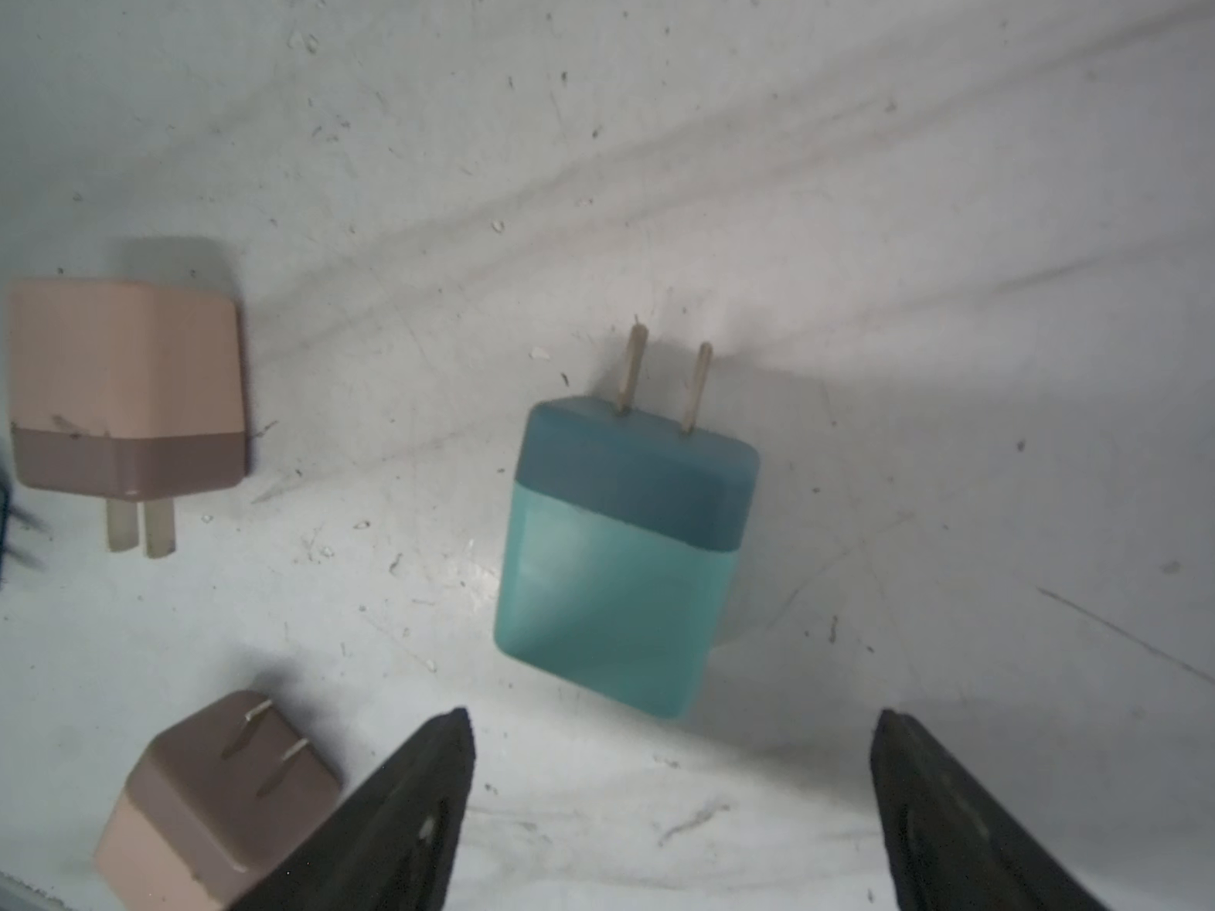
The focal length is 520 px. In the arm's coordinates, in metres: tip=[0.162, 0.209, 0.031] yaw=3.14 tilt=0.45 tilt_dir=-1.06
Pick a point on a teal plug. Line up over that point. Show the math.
Teal plug: pixel (631, 497)
Going straight down, the gripper lands at: (698, 685)
Gap right in the picture ≈ -0.007 m
Gap up in the picture ≈ 0.042 m
Picture right, in the arm's axes = (cos(yaw), sin(yaw)) = (cos(3.14), sin(3.14)) = (-1.000, 0.002)
Picture up, in the arm's axes = (-sin(yaw), cos(yaw)) = (-0.002, -1.000)
Move = gap right * picture right + gap up * picture up = -0.007 * (-1.000, 0.002) + 0.042 * (-0.002, -1.000) = (0.007, -0.042) m
New position = tip + move = (0.162, 0.209) + (0.007, -0.042) = (0.169, 0.167) m
Length of the move = sqrt(0.007^2 + (-0.042)^2) = 0.043 m
Lined up before the move (within 0.02 m)? 0.043 >= 0.02, so no
